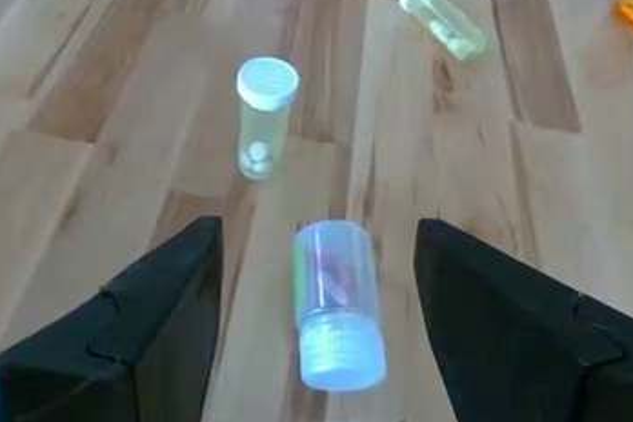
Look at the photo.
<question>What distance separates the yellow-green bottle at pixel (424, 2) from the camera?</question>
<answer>The yellow-green bottle at pixel (424, 2) sits about 39.0 cm away.</answer>
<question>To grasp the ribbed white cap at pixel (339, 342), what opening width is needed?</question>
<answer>Around 3.1 cm across.</answer>
